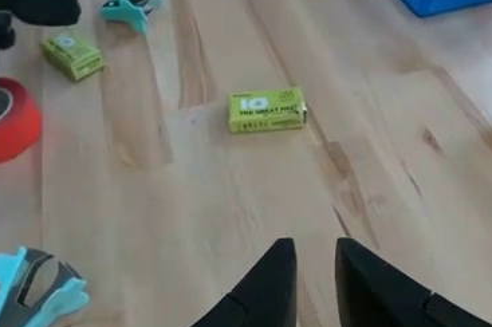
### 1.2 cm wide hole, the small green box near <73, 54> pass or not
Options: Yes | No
No

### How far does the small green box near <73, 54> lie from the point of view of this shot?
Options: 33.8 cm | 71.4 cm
33.8 cm

